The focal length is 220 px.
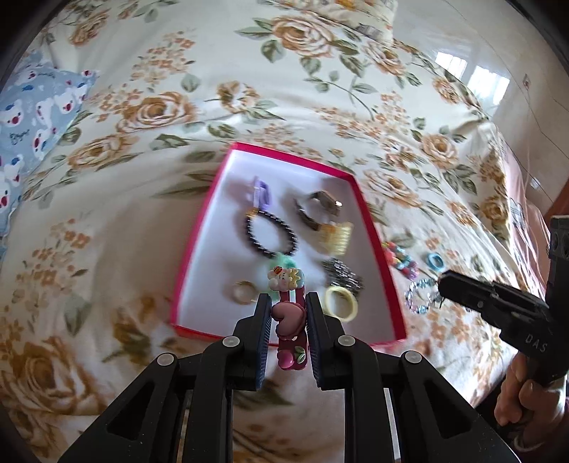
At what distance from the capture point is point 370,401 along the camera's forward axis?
0.159 ft

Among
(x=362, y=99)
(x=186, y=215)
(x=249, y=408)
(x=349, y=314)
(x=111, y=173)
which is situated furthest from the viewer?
(x=362, y=99)

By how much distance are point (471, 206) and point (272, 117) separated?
2.312 ft

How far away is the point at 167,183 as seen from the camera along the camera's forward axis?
0.845 ft

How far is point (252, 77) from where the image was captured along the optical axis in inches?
15.47

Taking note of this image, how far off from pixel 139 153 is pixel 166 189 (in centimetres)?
14.2

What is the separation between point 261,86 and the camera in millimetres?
411

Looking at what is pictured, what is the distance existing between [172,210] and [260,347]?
0.211 m

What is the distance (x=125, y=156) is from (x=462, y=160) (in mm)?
988

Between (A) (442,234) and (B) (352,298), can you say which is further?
(A) (442,234)

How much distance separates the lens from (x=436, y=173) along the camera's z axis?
57.3 centimetres

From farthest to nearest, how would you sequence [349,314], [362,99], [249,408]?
[362,99] → [349,314] → [249,408]

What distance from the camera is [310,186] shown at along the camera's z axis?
336 millimetres

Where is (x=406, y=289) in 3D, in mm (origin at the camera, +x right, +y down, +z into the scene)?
(155, 59, 253)

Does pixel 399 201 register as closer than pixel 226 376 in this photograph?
No

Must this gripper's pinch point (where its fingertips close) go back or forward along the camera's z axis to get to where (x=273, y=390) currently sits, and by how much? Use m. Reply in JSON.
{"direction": "forward", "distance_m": 0.025}

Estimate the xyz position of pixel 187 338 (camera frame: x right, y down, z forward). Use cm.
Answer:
(-8.3, 7.8, 15.4)

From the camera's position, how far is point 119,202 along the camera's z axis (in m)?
0.225

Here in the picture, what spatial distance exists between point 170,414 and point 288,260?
0.186 meters

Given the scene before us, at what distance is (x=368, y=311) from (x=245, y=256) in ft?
0.473

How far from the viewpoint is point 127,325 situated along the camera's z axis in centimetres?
14.2

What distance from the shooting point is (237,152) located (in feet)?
1.049

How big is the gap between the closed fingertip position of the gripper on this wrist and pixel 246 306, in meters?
0.071

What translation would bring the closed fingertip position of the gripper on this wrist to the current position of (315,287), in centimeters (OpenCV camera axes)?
(2.8, 1.0, 9.2)

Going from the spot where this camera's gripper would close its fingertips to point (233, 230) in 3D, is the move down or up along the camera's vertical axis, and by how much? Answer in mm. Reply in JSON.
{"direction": "up", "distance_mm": 49}

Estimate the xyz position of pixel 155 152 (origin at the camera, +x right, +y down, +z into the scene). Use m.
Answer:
(-0.233, -0.160, 0.307)

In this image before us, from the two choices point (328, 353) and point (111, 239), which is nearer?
point (328, 353)
